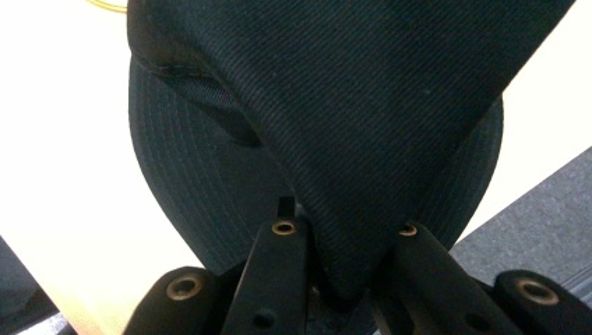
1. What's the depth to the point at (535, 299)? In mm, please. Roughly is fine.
56
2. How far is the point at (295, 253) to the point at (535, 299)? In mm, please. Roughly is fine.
47
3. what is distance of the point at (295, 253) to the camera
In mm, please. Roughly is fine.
69
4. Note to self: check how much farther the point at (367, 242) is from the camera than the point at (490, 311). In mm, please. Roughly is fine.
22
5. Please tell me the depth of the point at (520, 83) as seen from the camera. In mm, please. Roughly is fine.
286
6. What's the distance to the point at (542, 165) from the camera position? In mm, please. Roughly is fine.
289
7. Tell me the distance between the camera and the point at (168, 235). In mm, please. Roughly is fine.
274
